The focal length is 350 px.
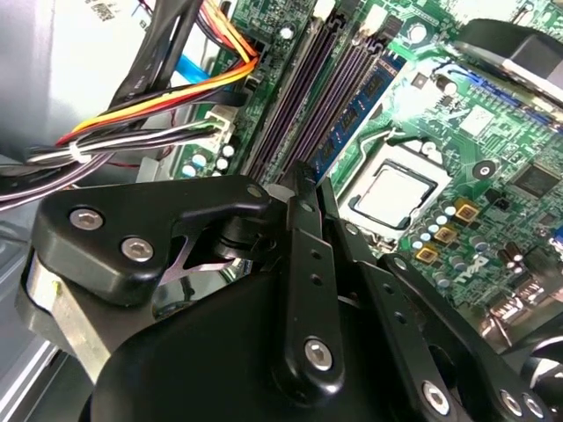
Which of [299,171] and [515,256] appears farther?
[515,256]

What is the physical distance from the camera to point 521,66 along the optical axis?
0.101 m

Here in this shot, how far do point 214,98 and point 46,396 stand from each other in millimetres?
208

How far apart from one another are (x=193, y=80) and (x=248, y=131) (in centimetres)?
5.4

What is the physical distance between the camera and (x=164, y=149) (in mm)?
209

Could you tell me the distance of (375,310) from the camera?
0.282 ft

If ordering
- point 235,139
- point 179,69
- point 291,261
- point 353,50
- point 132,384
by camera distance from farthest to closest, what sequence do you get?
point 235,139, point 353,50, point 179,69, point 291,261, point 132,384

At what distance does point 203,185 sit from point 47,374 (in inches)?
6.79

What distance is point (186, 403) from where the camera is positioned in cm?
5.4

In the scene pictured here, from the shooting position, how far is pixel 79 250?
0.067 m

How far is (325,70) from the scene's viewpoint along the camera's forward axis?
0.165 meters

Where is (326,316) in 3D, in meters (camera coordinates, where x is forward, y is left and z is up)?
(0.075, -0.010, -0.023)

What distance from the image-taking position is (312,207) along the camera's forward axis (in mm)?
131

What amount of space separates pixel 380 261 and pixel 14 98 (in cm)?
22.9

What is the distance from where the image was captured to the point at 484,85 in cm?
15.5

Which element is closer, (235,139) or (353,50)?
(353,50)

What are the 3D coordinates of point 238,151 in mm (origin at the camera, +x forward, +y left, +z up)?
(191, 23, 31)

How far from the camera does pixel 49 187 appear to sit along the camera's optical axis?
148mm

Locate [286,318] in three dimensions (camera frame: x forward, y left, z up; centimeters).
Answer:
(7.0, -0.1, -2.2)

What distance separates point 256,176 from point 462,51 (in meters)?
0.114

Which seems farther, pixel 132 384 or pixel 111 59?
pixel 111 59

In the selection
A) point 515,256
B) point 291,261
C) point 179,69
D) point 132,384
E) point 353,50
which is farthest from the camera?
point 515,256

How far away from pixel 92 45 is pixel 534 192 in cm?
26.0
